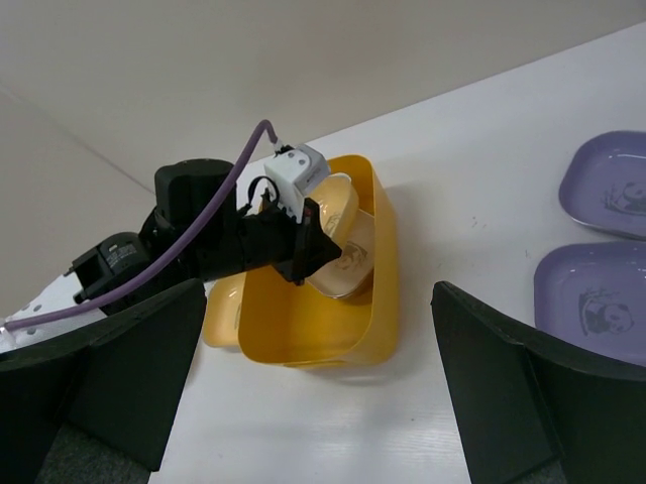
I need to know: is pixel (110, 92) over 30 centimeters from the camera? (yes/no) Yes.
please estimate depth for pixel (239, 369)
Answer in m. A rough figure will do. Approximately 0.66 meters.
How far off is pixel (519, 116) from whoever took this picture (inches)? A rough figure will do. Approximately 25 inches.
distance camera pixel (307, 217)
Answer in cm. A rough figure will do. Approximately 41 centimeters.
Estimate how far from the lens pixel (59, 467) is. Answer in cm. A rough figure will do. Approximately 7 centimeters.
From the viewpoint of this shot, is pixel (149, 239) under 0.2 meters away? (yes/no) No.
